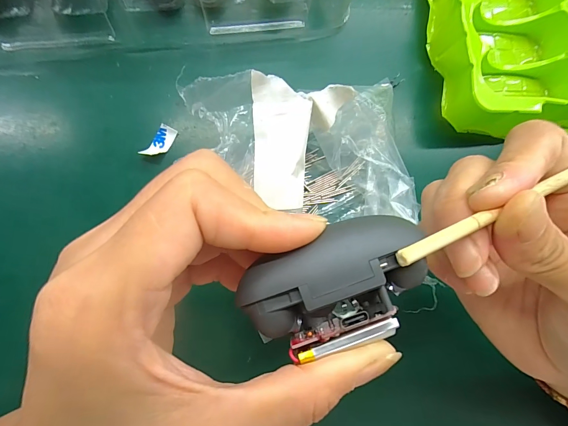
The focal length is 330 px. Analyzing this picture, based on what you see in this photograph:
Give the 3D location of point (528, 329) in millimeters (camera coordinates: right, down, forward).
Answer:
(112, 53, 149)

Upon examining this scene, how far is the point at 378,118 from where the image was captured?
21.4 cm

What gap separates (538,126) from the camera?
12.0cm

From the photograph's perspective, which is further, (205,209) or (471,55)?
(471,55)

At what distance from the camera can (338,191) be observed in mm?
208

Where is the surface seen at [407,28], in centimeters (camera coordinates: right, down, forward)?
(8.4, -12.6, 22.2)

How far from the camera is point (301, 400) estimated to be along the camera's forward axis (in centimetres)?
9.4

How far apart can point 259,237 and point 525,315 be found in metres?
0.136

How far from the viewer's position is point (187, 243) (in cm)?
8.6

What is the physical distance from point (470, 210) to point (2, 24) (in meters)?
0.268

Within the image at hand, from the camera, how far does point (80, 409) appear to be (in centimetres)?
8.2

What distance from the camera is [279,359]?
0.404 metres

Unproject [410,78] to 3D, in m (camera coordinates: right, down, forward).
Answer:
(0.091, -0.097, 0.233)

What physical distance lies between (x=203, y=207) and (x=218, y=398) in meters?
0.054

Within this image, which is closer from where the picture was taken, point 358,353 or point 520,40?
point 358,353

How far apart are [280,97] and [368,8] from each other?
0.366ft

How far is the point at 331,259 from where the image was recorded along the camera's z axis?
0.100 m

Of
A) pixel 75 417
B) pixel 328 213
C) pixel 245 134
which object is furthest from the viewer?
pixel 328 213

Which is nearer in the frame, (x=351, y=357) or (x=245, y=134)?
(x=351, y=357)

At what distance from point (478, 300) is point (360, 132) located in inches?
4.65

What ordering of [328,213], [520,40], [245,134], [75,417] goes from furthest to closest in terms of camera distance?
1. [520,40]
2. [328,213]
3. [245,134]
4. [75,417]

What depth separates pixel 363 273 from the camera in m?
0.099

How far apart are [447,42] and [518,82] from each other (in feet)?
0.199
